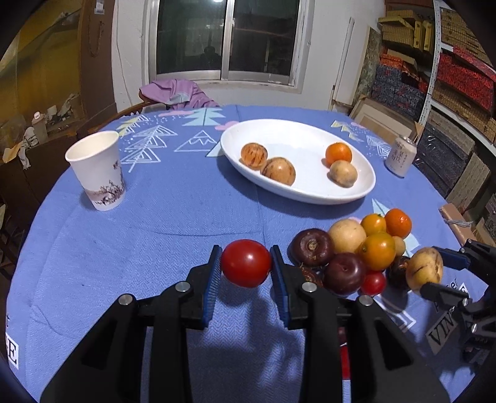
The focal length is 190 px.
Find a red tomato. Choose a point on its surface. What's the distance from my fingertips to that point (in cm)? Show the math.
Where the fingertips would meet: at (244, 254), depth ≈ 13.1 cm
Red tomato: at (245, 259), depth ≈ 10.3 cm
Ahead = object depth - fingertip depth = 10.3 - 13.1 = -2.8 cm
Right of the fingertips ≈ 0.0 cm
Down from the fingertips ≈ -0.4 cm
Distance = sqrt(ahead^2 + right^2 + down^2) = sqrt((-2.8)^2 + 0.0^2 + (-0.4)^2) = 2.8 cm
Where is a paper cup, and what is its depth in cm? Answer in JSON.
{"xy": [93, 157], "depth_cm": 14.5}
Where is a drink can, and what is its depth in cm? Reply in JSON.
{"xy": [402, 154], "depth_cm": 31.0}
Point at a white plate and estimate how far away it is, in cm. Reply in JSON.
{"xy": [297, 142], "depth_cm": 35.9}
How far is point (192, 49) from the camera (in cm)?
99.3
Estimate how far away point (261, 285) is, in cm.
15.5
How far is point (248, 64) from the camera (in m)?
1.144
